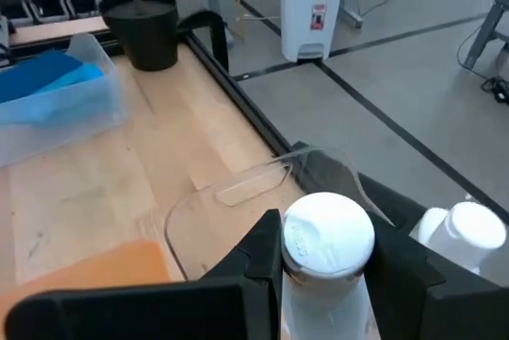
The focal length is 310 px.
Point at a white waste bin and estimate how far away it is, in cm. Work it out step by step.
Position in the image: (309, 15)
Edge pixels: (282, 31), (333, 31)
Span in the image = 333 - 282 = 51 px
Real span ≈ 35.5 cm
Depth = focal length × real span / span in the image = 310 × 35.5 / 51 = 215.8 cm
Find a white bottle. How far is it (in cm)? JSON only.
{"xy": [328, 237], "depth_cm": 8.3}
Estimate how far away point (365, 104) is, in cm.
194.0
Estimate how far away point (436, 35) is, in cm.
270.6
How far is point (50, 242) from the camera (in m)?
0.318
